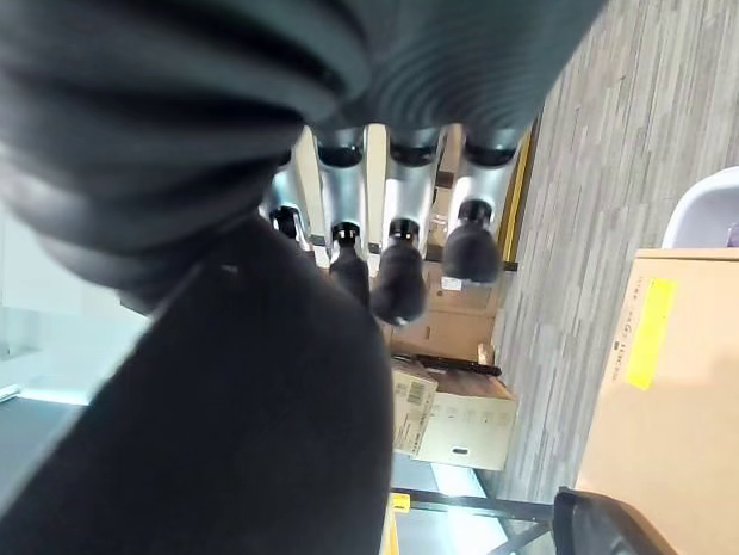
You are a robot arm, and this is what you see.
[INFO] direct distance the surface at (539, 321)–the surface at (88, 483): 170.1 cm.
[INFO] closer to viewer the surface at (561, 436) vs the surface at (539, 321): The surface at (561, 436).
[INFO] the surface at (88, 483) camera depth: 4.7 cm.
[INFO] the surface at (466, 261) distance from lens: 11.7 cm.
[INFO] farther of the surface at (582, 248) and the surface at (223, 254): The surface at (582, 248).
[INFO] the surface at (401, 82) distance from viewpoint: 7.8 cm.
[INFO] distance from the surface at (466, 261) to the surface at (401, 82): 5.7 cm.
